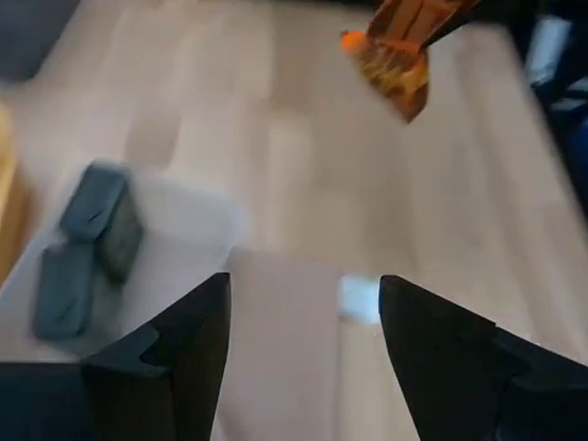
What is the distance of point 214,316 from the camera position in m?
0.082

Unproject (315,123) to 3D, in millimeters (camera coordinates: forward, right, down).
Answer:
(435, 22, -105)

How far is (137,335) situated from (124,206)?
0.216 m

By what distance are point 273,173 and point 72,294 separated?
0.224 meters

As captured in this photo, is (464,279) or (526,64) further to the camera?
(526,64)

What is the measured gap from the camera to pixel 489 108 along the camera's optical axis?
19.60 inches

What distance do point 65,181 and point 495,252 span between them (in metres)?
0.410

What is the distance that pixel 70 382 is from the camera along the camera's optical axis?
1.33 inches

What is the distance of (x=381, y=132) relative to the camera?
44.5 cm

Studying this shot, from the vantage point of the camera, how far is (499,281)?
14.96 inches

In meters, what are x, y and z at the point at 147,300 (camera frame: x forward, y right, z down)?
(0.307, -0.118, 0.064)

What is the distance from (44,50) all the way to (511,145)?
529 mm

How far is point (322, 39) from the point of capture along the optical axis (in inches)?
19.93

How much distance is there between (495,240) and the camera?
1.318 feet

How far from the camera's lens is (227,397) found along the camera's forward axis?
283 mm

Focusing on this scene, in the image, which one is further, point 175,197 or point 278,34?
point 278,34

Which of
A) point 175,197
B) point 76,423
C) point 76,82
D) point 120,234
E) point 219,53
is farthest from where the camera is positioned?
point 219,53

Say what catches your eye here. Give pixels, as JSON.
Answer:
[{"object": "clear tray", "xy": [189, 221]}]
